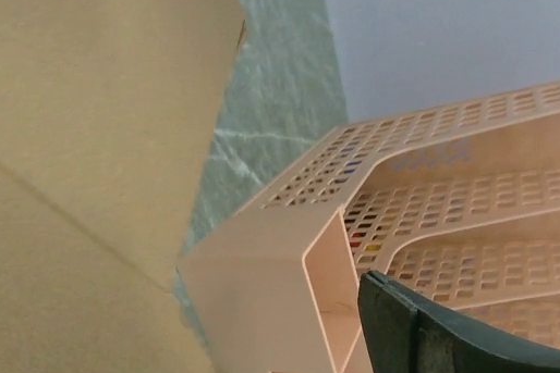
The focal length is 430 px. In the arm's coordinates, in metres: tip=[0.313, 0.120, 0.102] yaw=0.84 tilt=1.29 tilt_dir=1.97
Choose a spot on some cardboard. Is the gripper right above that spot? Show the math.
Cardboard: at (57, 92)
Going straight down, the gripper lands at: (171, 275)
Offset right in the picture ≈ -0.053 m
Offset up in the picture ≈ 0.055 m
Picture right, in the arm's axes = (cos(yaw), sin(yaw)) = (cos(0.84), sin(0.84)) = (0.667, 0.745)
Picture up, in the arm's axes = (-sin(yaw), cos(yaw)) = (-0.745, 0.667)
Move = offset right * picture right + offset up * picture up = -0.053 * (0.667, 0.745) + 0.055 * (-0.745, 0.667) = (-0.076, -0.003) m
Target = tip + move = (0.313, 0.120) + (-0.076, -0.003) = (0.237, 0.117) m
Length of the move = sqrt((-0.076)^2 + (-0.003)^2) = 0.076 m
Lined up (within 0.02 m)? 0.076 >= 0.02, so no
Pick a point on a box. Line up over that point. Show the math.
Box: at (459, 200)
Going straight down, the gripper lands at: (171, 275)
Offset right in the picture ≈ 0.333 m
Offset up in the picture ≈ 0.088 m
Picture right, in the arm's axes = (cos(yaw), sin(yaw)) = (cos(0.84), sin(0.84)) = (0.667, 0.745)
Picture up, in the arm's axes = (-sin(yaw), cos(yaw)) = (-0.745, 0.667)
Move = offset right * picture right + offset up * picture up = 0.333 * (0.667, 0.745) + 0.088 * (-0.745, 0.667) = (0.157, 0.307) m
Target = tip + move = (0.313, 0.120) + (0.157, 0.307) = (0.470, 0.427) m
Length of the move = sqrt(0.157^2 + 0.307^2) = 0.345 m
Lined up to begin with (within 0.02 m)? 0.345 >= 0.02, so no
